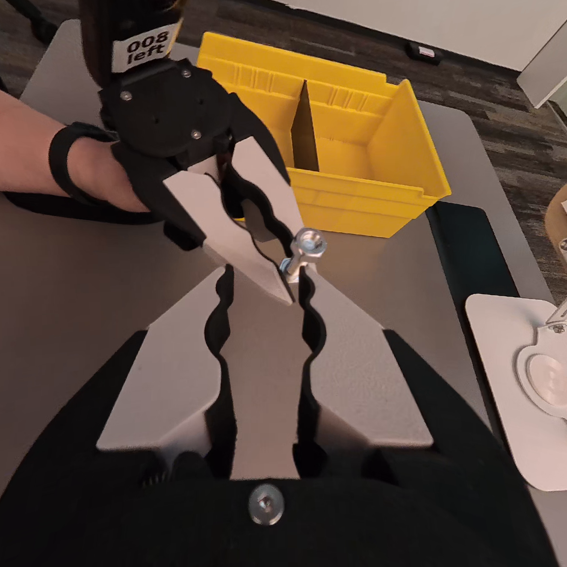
I need the actual distance from the spot at pixel (237, 126) to the spot at pixel (486, 114), not the on-screen one. Answer: 2910 millimeters
Tell me the distance from the viewpoint to the spot at pixel (564, 511). Answer: 318 millimeters
Is the spot at pixel (545, 308) out past 600 millimeters from the camera? Answer: No
Which of the spot at pixel (237, 126) or the spot at pixel (138, 295) is the shorter distance from the camera? Answer: The spot at pixel (237, 126)
The spot at pixel (486, 114) and the spot at pixel (537, 327): which one is nearer to the camera? Answer: The spot at pixel (537, 327)
I want to know how far the spot at pixel (537, 327) is from the spot at pixel (114, 189). Answer: 520 millimeters
Let me know the depth of the spot at pixel (114, 189). Answer: 227 millimeters
